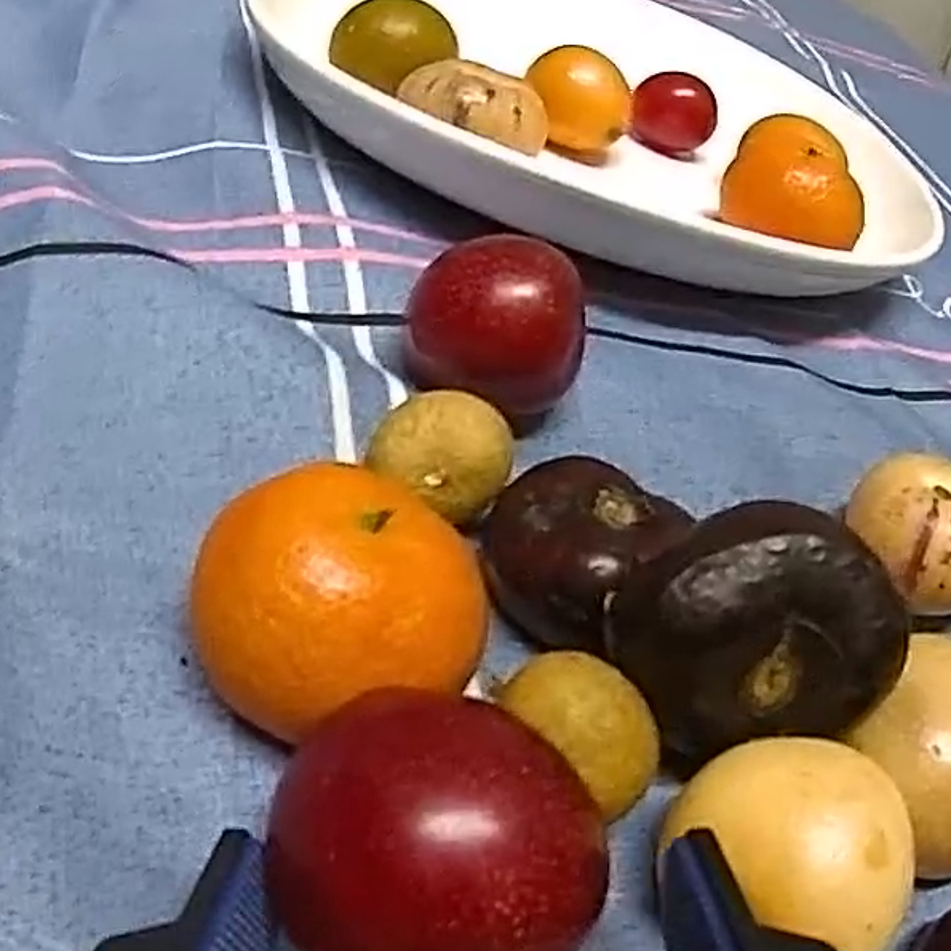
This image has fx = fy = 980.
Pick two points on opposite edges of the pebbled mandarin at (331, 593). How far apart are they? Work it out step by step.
Physical size ≈ 4.4 cm
Endpoints: (192, 640), (474, 546)
Size in pixels = √((474 − 192)² + (640 − 546)²) = 297 px
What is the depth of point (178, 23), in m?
0.301
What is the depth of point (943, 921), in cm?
14.1
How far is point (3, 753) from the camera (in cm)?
12.8
